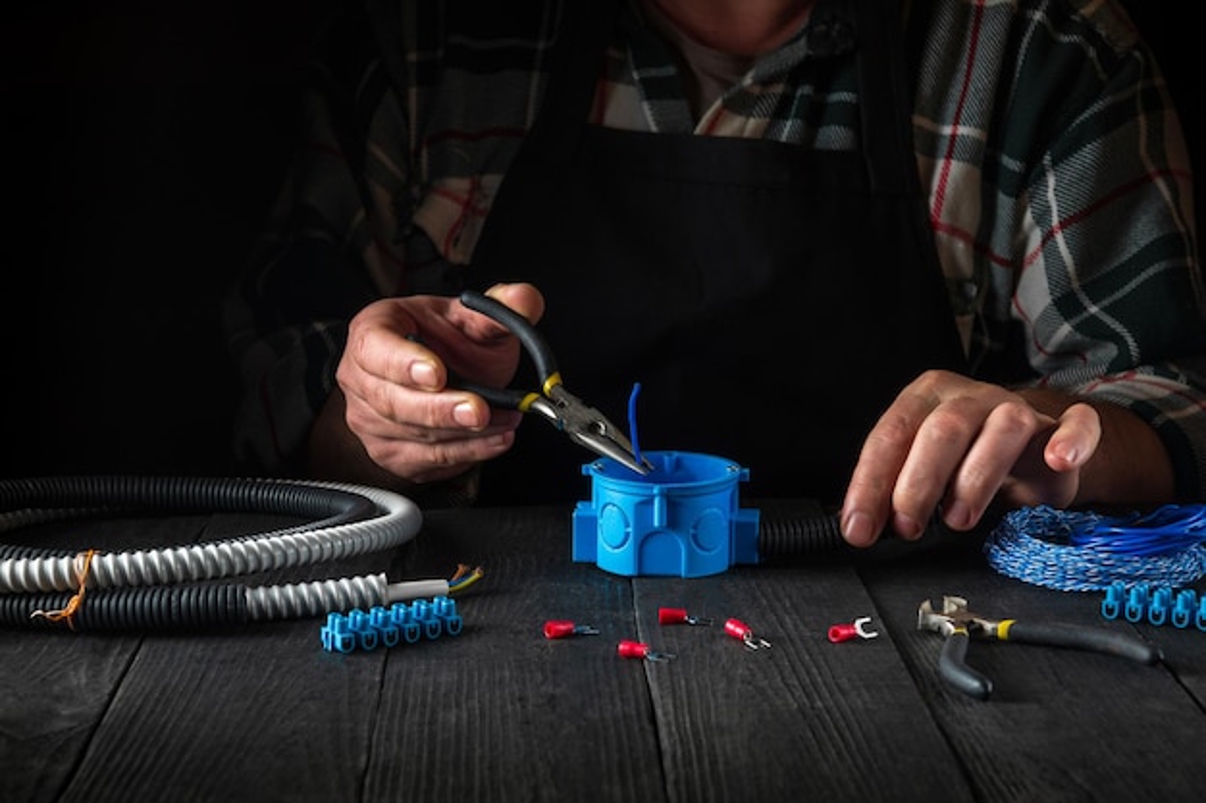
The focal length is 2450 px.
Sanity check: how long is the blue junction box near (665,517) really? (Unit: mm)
Approx. 80 millimetres.
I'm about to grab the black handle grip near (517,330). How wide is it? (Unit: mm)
Approx. 9 millimetres.
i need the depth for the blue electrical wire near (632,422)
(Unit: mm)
Approx. 1103 millimetres.
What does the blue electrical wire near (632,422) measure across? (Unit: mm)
Approx. 3 millimetres.
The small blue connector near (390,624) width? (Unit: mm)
Approx. 16 millimetres.
